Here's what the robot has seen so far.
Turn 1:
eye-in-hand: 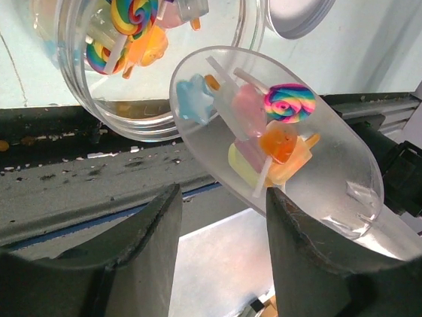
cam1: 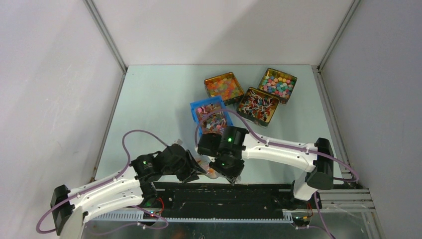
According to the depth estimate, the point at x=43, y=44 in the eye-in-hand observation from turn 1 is 150 millimeters from the camera.
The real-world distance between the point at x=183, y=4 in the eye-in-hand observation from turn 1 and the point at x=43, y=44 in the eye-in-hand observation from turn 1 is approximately 66 millimeters.
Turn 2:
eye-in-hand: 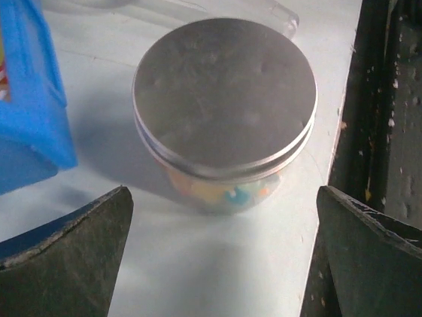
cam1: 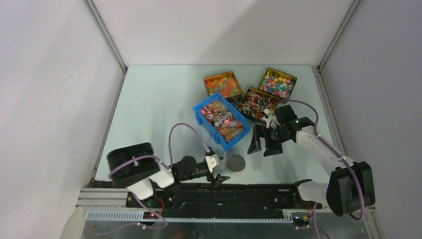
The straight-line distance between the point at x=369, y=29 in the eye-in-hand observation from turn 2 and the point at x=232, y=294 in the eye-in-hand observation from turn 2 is 226 millimeters.
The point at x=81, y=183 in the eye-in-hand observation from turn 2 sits 196 millimeters from the camera.
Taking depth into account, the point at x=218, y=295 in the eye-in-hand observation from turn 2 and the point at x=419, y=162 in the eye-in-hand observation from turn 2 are 142 millimeters apart.
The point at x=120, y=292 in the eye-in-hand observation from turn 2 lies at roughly 168 millimeters from the camera.
